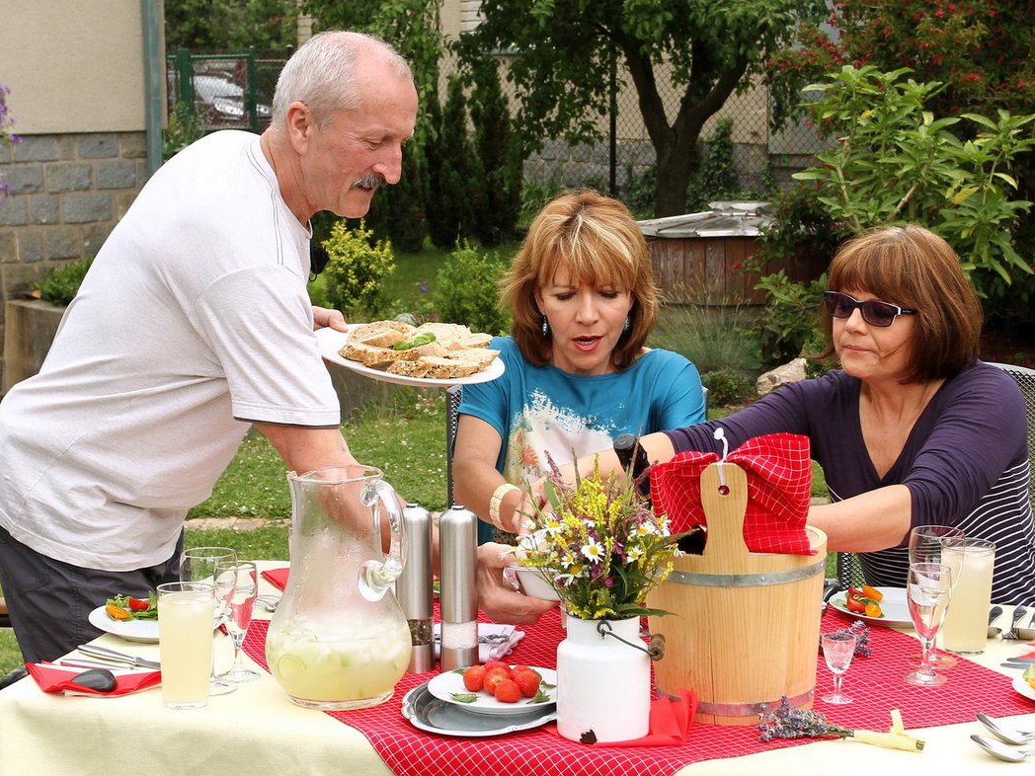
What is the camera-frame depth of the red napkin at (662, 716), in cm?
198.4
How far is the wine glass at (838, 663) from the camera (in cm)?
208.8
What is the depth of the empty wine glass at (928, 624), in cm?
218.4
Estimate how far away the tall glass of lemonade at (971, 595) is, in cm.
235.7
